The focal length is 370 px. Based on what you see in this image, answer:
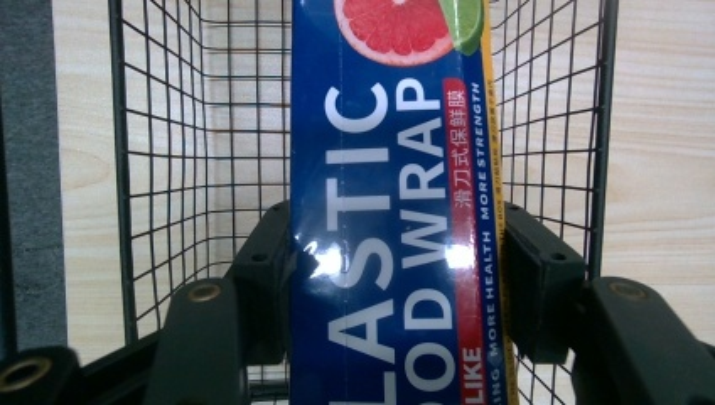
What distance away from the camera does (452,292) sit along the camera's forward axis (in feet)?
0.253

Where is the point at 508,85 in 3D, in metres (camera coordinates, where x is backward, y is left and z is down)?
(-0.191, -0.079, -0.062)

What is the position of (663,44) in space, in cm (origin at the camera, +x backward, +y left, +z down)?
(-19.8, -16.7, -8.6)

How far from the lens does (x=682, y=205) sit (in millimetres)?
208

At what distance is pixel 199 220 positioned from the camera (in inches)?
7.16

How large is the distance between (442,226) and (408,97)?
0.030 meters

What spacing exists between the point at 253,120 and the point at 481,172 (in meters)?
0.133

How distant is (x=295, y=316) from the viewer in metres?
0.078

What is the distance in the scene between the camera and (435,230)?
7.9 centimetres

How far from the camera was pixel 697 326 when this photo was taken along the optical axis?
217mm

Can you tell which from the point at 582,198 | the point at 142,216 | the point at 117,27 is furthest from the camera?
the point at 582,198

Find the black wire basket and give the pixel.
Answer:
(186,127)

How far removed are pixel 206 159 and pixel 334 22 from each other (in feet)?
0.393

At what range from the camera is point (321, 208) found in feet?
0.261

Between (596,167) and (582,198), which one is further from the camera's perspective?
(582,198)

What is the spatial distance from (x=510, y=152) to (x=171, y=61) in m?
0.176

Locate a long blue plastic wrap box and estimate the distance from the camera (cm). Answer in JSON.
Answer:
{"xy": [392, 218], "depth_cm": 7.9}

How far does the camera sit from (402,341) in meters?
0.076

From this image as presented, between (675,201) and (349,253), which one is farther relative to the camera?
(675,201)
